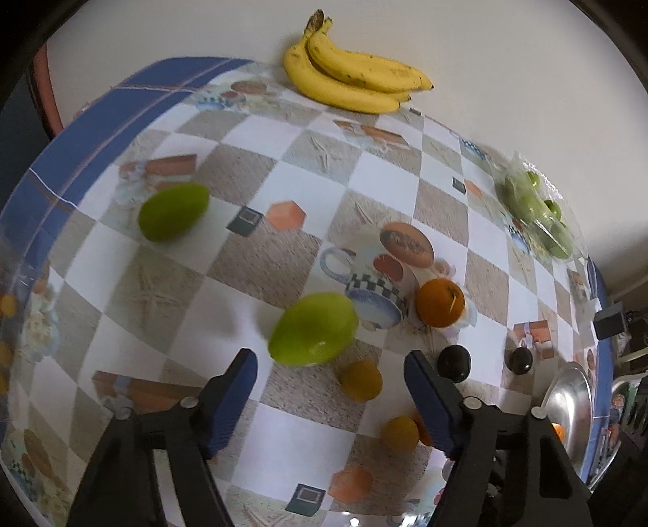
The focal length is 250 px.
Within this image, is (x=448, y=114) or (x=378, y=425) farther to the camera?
(x=448, y=114)

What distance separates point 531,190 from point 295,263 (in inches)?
13.23

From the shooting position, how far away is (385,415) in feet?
0.499

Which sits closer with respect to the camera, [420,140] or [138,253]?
[138,253]

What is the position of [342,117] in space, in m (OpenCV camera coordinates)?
(0.018, -0.208, 0.258)

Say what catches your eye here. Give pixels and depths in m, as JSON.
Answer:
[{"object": "green mango", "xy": [313, 328], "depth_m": 0.128}, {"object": "tabletop", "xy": [284, 183], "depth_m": 0.198}]

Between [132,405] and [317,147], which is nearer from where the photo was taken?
[132,405]

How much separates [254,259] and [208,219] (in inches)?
2.03

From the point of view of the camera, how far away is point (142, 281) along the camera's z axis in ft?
0.471

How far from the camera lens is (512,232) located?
0.855 feet

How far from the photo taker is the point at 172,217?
13.9 cm

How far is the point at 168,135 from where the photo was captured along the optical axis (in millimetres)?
192

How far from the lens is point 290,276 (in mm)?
172

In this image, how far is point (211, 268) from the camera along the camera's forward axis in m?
0.160

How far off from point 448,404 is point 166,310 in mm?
169

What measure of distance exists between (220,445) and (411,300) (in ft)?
0.542

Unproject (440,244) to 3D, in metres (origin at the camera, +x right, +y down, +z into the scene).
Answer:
(0.105, -0.039, 0.215)

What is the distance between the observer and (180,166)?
0.183 metres
